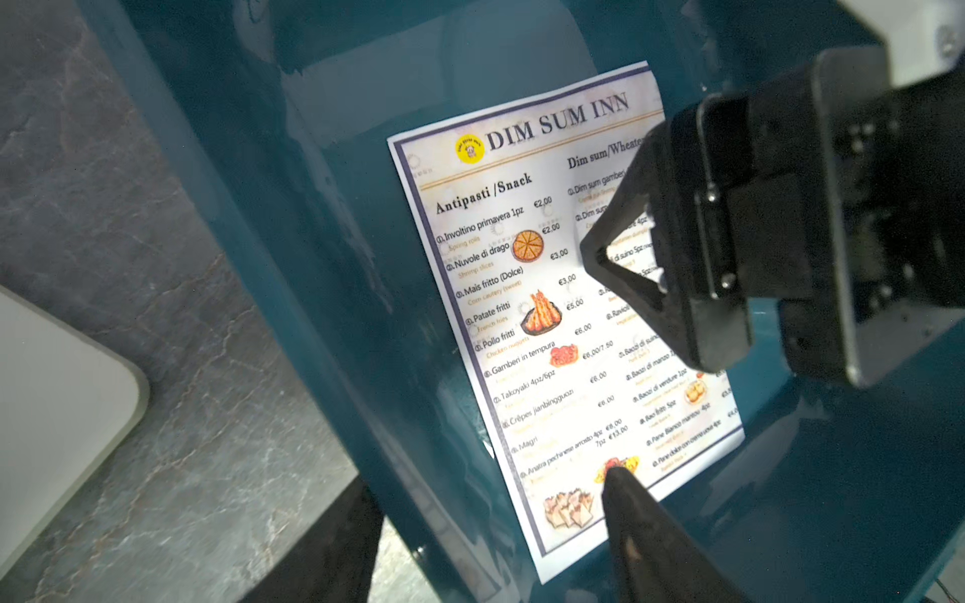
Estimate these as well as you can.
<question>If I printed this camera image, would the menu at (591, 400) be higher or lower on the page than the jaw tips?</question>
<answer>higher</answer>
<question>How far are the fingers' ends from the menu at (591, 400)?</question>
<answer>9.7cm</answer>
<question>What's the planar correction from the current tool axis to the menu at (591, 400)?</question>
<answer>5.4cm to the right, then 3.6cm down</answer>
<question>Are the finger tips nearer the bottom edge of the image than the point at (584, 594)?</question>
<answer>no</answer>
